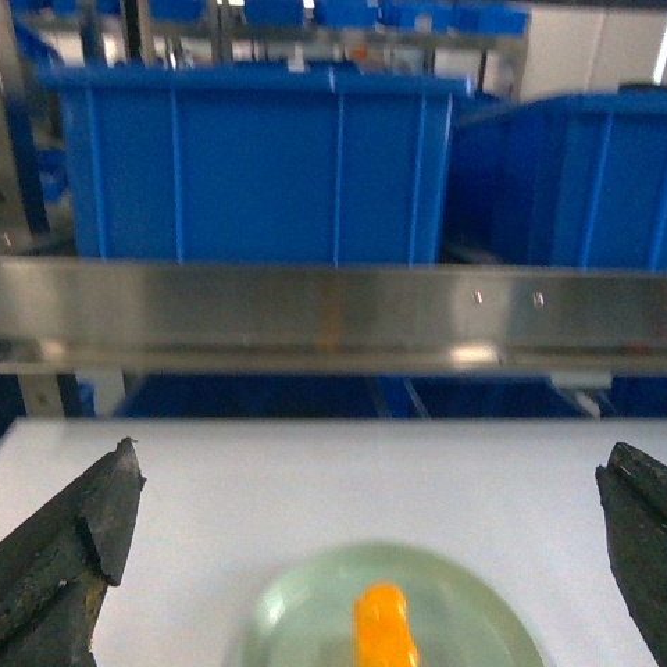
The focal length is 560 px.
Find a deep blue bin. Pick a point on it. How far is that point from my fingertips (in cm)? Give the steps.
Where the fingertips would meet: pixel (365, 472), depth ≈ 10.0 cm
Deep blue bin: pixel (225, 163), depth ≈ 45.0 cm
Forward = object depth - fingertip depth = 45.0 - 10.0 = 35.0 cm
Right of the fingertips ≈ -8.2 cm
Down from the fingertips ≈ -17.1 cm
Distance = sqrt(forward^2 + right^2 + down^2) = sqrt(35.0^2 + (-8.2)^2 + (-17.1)^2) = 39.8 cm
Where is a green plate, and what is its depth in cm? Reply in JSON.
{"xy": [463, 626], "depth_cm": 36.8}
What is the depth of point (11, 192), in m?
0.56
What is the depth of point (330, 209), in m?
0.46
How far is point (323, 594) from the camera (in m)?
0.39
